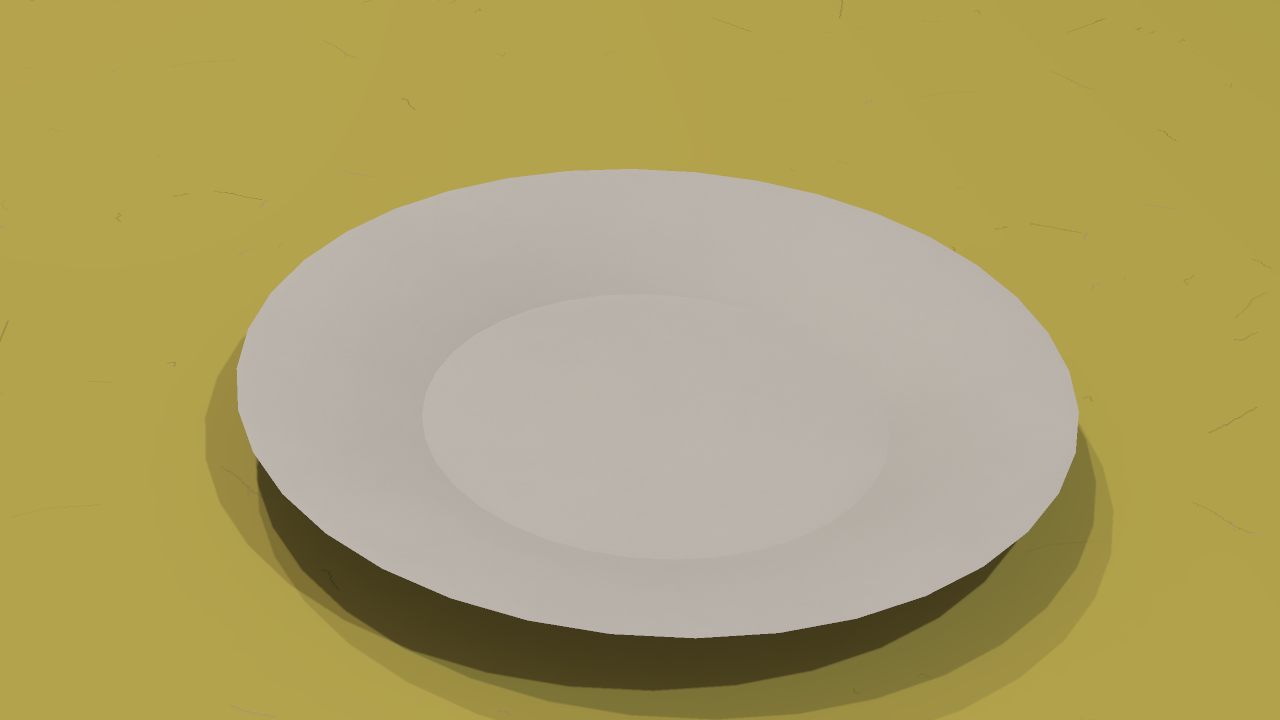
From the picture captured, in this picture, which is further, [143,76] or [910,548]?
[143,76]

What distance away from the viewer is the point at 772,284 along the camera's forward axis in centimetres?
54.7

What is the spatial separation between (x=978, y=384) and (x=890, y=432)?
0.02 meters

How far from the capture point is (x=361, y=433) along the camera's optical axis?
1.593 ft

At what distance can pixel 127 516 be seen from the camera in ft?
1.56

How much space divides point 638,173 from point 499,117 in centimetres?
6.8

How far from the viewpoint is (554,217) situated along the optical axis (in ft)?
1.83

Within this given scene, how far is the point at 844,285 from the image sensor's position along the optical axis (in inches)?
21.39

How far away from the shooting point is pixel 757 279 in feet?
1.80

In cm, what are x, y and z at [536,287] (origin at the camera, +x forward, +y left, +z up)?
(54.4, 2.3, 1.6)

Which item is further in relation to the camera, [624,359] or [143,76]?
[143,76]

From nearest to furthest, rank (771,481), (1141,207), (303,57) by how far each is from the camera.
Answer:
(771,481)
(1141,207)
(303,57)

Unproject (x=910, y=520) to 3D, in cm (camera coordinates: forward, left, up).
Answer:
(46.9, -5.2, -3.1)

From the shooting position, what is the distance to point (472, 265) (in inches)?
21.35

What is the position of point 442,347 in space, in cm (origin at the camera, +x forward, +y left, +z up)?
(52.3, 4.3, 0.3)

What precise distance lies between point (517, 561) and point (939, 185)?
20.0cm

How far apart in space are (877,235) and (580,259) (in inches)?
2.68

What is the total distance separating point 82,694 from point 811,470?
6.00 inches

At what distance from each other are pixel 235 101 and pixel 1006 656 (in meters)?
0.27

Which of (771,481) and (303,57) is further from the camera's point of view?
(303,57)

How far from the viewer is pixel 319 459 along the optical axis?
0.47 m

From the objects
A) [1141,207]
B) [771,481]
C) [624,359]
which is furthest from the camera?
[1141,207]

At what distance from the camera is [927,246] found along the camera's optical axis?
1.801 feet
